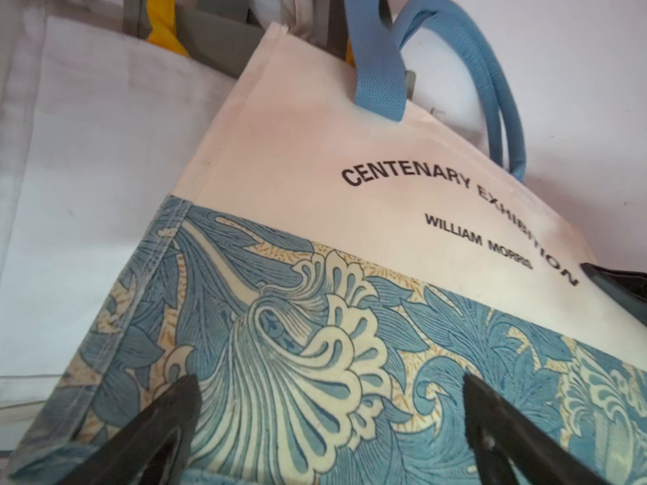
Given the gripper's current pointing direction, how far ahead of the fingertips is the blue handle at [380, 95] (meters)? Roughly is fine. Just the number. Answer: 0.16
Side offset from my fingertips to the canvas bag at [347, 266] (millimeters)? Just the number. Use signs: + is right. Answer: 11
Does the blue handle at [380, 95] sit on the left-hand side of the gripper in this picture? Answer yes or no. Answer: No.
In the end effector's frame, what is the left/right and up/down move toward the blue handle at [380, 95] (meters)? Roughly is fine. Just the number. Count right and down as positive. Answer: 0.04, -0.09
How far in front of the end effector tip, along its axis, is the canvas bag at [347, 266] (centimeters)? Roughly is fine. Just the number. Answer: 6
